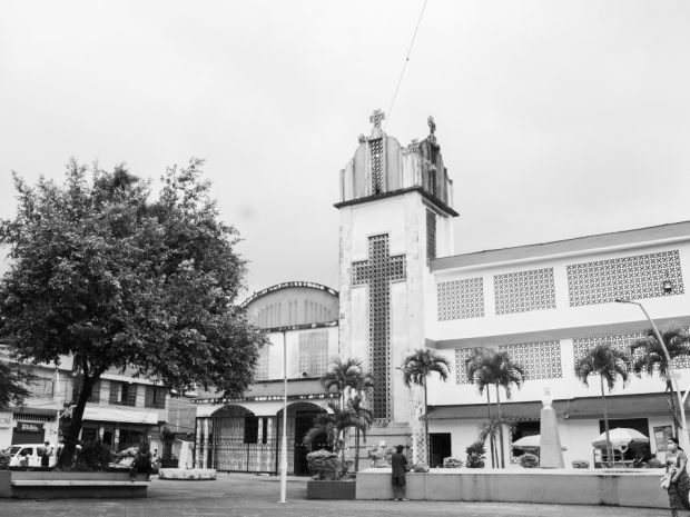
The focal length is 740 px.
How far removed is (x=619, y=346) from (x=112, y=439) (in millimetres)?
33529

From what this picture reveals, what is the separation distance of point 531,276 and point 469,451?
8609mm

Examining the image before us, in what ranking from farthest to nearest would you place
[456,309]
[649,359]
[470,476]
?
[456,309] → [649,359] → [470,476]

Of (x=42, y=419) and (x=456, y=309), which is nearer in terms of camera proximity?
(x=456, y=309)

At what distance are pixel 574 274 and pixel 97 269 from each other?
20.5 meters

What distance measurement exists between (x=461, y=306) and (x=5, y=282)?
20.5 meters

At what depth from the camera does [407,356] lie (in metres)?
32.0

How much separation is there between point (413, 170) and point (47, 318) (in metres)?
20.6

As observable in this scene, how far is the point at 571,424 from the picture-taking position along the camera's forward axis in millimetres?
29969

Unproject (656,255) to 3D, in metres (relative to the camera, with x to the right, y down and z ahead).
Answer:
(12.54, -0.13, 29.69)

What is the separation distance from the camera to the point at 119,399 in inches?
1957

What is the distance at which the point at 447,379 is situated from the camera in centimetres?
3353

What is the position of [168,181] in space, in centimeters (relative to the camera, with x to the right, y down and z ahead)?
(-558, -243, 2331)

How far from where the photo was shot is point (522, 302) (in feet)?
107

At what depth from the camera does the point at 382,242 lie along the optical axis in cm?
3603

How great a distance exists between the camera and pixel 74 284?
1869 centimetres

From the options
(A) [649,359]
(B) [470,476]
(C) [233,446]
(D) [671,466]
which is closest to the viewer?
(D) [671,466]

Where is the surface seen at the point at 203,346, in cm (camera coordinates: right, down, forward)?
(-394, 244, 2045)

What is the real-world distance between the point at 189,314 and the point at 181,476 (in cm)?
1686

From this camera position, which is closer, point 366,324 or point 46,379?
point 366,324

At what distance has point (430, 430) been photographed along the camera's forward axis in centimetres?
3303

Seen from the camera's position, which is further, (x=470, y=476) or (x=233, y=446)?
(x=233, y=446)

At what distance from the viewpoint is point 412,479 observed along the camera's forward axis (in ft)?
64.7
